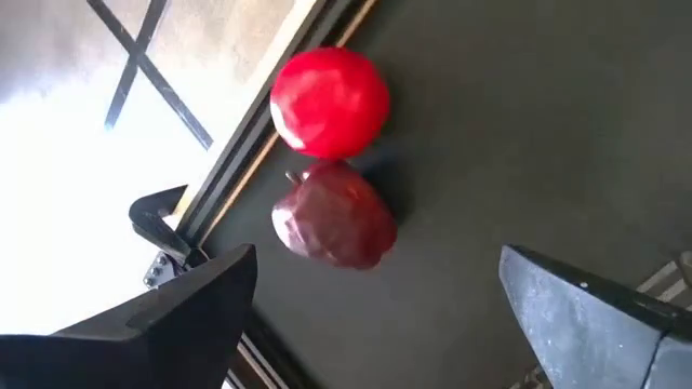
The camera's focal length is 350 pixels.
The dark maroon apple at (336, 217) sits 0.20 metres from the camera.
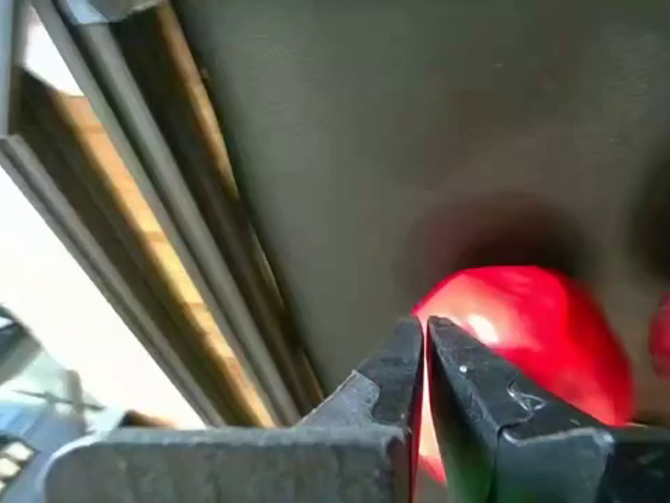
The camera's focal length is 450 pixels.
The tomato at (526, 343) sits 0.11 metres from the camera.
